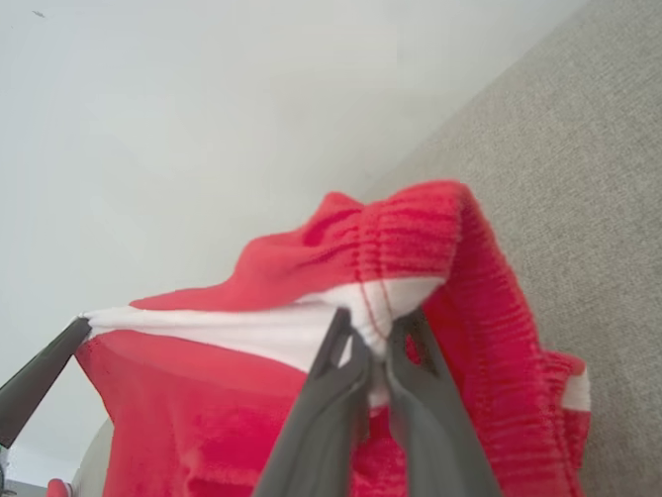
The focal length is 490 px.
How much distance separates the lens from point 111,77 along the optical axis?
17.32 inches

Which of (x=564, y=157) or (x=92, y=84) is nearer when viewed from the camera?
(x=564, y=157)

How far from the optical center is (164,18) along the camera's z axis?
0.399 metres

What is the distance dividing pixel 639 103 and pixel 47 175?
53.8cm

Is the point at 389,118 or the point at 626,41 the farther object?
the point at 389,118

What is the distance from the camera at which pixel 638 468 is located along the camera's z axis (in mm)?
106

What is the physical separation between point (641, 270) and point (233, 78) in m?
0.382

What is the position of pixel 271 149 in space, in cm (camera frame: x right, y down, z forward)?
(-5.6, -9.7, 48.7)

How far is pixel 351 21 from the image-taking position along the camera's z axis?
0.390 meters

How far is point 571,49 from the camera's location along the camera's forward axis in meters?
0.203

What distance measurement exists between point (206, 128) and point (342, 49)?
15.1cm

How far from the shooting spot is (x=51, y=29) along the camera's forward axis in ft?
1.349

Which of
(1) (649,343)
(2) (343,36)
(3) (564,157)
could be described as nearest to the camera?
(1) (649,343)

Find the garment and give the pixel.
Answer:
[376, 245]

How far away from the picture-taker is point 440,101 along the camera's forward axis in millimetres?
437

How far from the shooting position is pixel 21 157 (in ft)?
1.674

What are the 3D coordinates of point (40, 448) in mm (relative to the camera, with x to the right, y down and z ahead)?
(-596, 414, 1064)

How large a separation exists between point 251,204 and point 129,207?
131 millimetres
